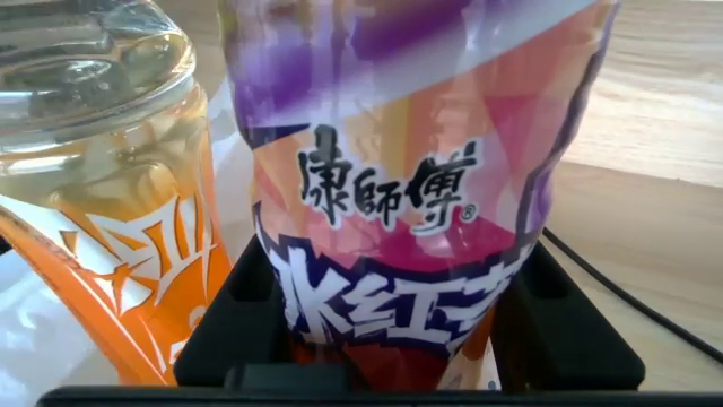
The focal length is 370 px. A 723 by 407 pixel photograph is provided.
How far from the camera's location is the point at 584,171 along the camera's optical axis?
35.1 centimetres

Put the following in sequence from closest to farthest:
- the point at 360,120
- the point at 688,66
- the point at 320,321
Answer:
the point at 360,120 → the point at 320,321 → the point at 688,66

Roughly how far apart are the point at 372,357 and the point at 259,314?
25mm

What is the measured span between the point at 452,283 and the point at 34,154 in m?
0.097

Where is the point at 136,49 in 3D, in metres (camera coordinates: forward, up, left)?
(0.094, 0.038, 0.056)

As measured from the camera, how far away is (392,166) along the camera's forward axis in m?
0.053

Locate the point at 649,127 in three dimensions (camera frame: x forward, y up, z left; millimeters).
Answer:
(322, 64, -249)

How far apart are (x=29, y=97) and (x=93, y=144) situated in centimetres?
1.4

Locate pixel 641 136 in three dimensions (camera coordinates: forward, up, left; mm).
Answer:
(328, 57, -247)

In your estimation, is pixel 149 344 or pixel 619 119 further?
pixel 619 119

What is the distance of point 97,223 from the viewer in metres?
0.101

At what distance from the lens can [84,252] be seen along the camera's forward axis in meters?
0.106

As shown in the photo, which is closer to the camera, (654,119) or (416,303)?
(416,303)

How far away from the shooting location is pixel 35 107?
0.082 m

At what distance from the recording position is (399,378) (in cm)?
7.7

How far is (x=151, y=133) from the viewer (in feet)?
0.327

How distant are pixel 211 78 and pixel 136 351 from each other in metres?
0.415

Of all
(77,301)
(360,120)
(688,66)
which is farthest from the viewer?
(688,66)

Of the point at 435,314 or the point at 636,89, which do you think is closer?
the point at 435,314

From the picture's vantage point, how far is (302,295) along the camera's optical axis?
0.068 meters

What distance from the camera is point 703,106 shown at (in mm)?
299

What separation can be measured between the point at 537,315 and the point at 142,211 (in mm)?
106

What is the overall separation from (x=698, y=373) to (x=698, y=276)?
0.082 meters
